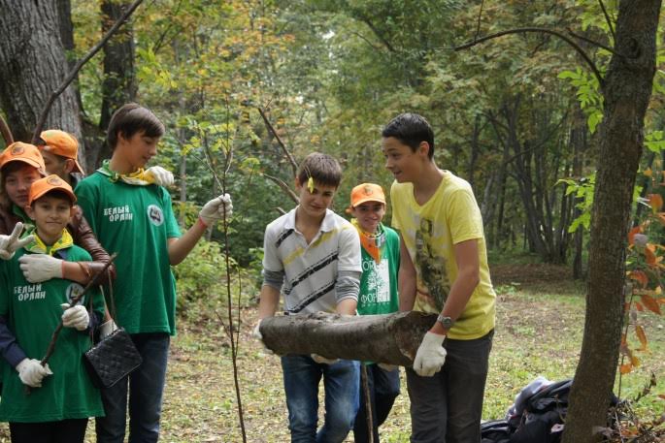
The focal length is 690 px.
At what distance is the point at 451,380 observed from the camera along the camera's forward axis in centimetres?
304

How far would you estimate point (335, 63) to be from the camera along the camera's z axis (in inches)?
866

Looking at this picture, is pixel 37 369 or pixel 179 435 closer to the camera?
pixel 37 369

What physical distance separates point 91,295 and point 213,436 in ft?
8.84

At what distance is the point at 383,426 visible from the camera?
5.62 metres

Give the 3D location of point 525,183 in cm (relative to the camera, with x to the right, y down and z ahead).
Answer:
(520, -102, 1864)

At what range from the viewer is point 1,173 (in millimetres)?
3127

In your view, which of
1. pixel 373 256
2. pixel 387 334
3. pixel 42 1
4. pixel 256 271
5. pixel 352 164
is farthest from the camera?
pixel 352 164

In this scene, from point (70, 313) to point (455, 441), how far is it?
68.6 inches

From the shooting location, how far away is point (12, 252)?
9.45ft

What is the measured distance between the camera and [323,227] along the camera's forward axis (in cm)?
343

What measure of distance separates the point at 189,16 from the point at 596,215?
8.74 m

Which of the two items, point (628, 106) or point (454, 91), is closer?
point (628, 106)

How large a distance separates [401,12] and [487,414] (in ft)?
41.4

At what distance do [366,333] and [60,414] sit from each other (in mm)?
1379

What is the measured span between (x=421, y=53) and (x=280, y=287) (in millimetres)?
13851

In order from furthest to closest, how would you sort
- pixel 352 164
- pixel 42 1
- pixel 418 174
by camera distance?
pixel 352 164 → pixel 42 1 → pixel 418 174

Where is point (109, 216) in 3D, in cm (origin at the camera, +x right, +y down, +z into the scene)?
(-105, -2, 326)

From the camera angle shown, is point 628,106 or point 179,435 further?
point 179,435

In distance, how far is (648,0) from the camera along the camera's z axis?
2.49 m

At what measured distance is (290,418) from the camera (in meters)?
3.32

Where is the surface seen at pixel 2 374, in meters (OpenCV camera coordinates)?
(-1.42, 0.66, 2.97)

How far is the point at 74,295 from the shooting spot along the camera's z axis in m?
3.02
